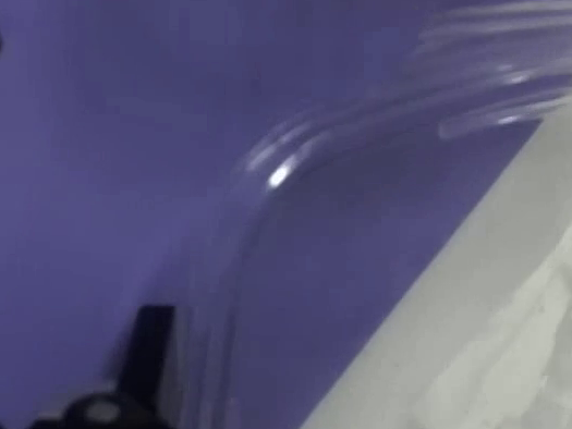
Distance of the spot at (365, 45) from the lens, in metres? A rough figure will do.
It's 0.19 metres away.
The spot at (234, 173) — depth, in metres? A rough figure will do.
It's 0.17 metres away.
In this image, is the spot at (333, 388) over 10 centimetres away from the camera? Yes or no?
yes
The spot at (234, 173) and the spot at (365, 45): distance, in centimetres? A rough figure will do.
Best guess: 5 centimetres.
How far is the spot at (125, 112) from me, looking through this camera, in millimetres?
Estimated at 154 millimetres.
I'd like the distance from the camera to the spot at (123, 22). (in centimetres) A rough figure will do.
I'd estimate 15 centimetres.
